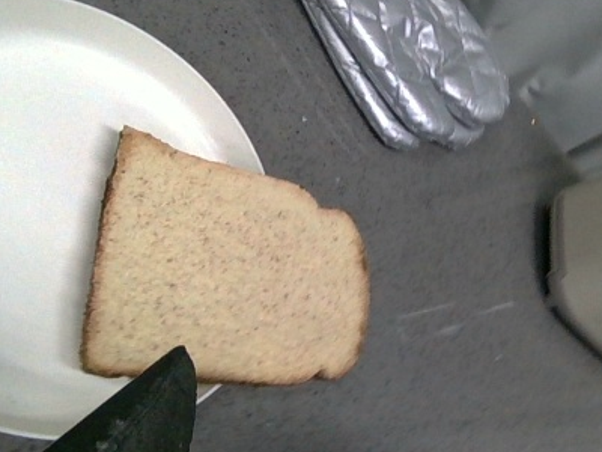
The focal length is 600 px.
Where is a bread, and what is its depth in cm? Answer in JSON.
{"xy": [221, 261], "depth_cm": 27.6}
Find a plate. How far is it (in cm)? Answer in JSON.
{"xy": [24, 83], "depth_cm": 25.2}
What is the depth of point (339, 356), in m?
0.30
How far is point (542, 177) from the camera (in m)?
0.66
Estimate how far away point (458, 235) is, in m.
0.49
